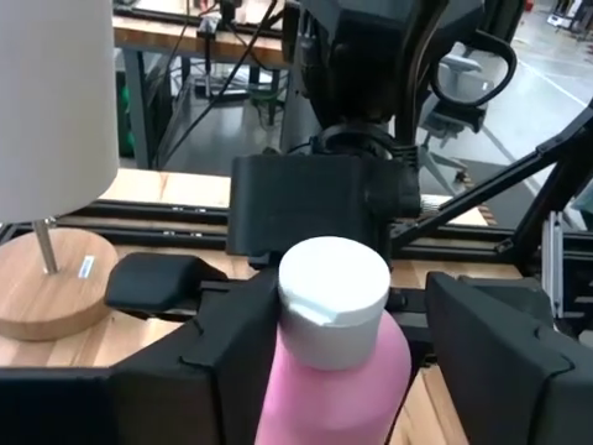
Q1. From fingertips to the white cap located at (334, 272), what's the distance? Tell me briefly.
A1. Something like 1.5cm.

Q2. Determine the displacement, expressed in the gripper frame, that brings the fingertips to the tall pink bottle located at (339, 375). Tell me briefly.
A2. Should be 0.5cm left, 1.7cm down and 1.2cm back.

